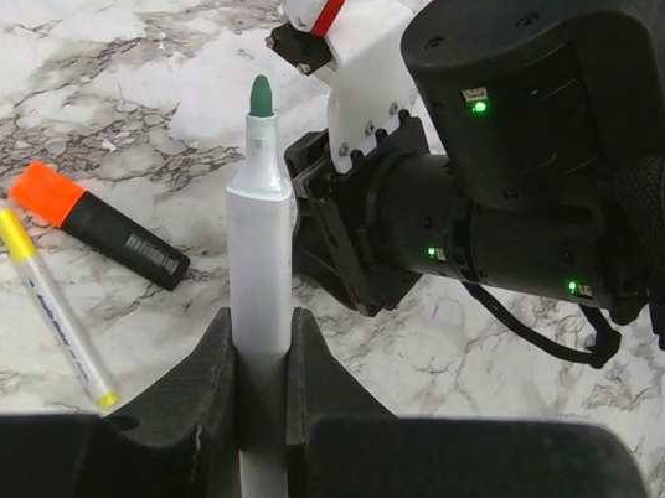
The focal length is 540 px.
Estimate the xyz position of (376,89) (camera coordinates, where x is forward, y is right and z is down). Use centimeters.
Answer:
(23.8, 1.9, -7.0)

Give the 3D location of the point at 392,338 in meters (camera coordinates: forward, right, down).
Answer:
(0.387, 0.042, 0.064)

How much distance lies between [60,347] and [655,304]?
27.6cm

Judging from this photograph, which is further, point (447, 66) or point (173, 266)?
point (173, 266)

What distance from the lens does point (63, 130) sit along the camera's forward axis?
12.46 inches

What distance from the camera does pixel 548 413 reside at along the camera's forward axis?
0.437 metres

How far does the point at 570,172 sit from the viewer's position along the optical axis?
0.551ft

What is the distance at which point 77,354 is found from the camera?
0.283m

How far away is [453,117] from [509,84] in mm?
20

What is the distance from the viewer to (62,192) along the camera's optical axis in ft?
0.957

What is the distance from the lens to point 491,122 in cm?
15.8

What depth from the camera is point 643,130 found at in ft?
0.500

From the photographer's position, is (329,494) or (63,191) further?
(63,191)

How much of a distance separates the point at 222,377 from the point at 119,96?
0.298 metres

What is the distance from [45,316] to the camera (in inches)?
11.22

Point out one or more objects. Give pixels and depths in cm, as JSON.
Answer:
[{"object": "pen", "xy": [261, 247], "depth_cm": 10.1}]

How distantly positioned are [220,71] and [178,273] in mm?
157

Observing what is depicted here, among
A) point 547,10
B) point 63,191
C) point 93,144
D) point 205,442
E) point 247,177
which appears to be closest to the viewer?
point 205,442
